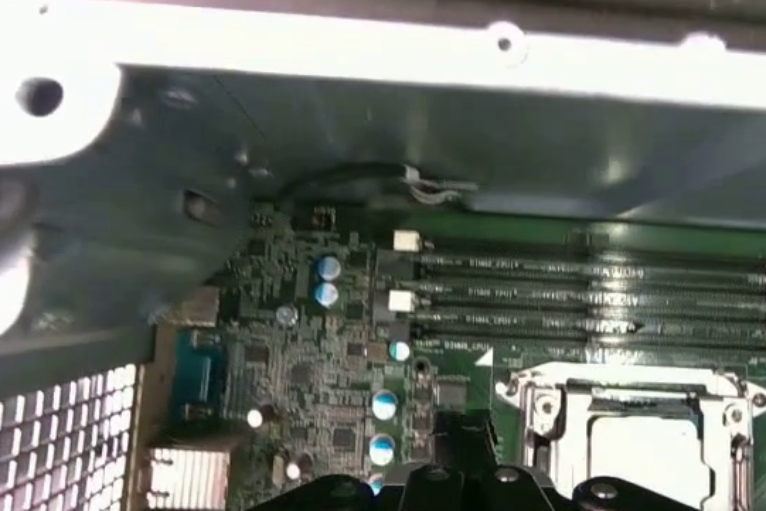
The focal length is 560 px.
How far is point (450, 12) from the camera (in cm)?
6.2
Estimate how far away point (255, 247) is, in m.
0.205
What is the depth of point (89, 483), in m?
0.139
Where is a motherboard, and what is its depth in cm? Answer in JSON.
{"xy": [697, 365], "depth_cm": 20.7}
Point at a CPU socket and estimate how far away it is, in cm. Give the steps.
Position in the image: (664, 429)
Opposite edges: (523, 419), (751, 452)
Size in pixels = √((751 − 523)² + (452 − 419)²) = 230 px
True size ≈ 8.3 cm
Distance from the camera = focal length × true size / size in pixels = 560 × 8.3 / 230 = 20.2 cm
